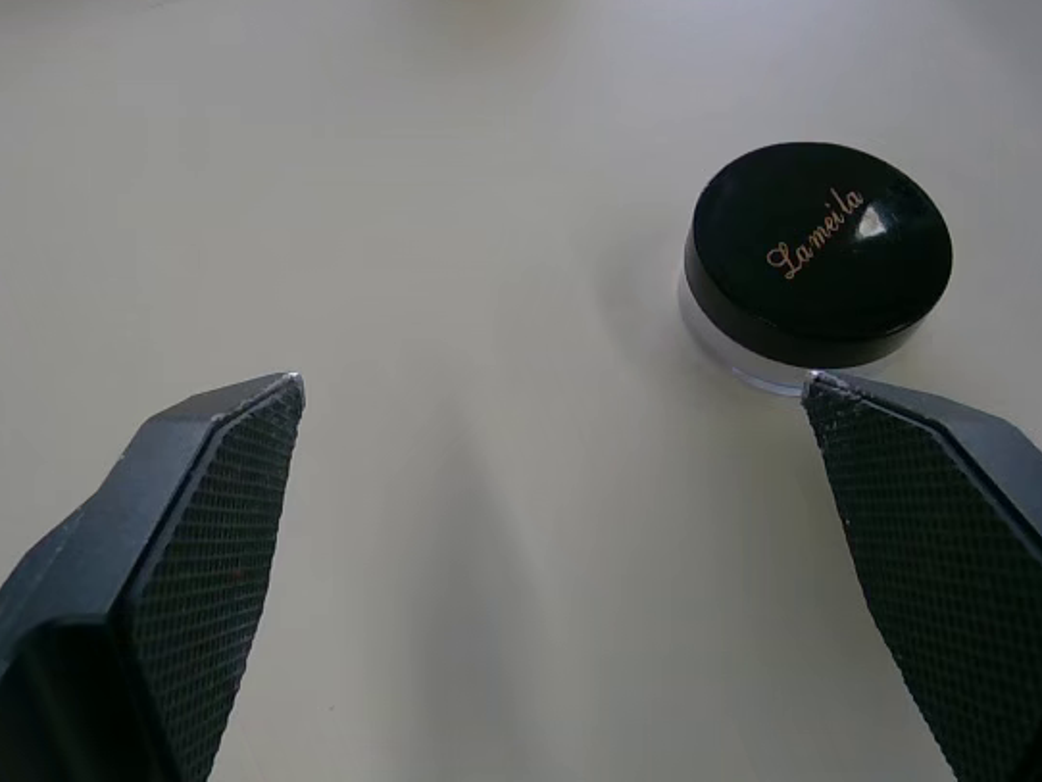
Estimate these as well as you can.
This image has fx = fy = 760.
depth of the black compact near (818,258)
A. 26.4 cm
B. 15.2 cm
B
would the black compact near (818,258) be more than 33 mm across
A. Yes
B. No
A
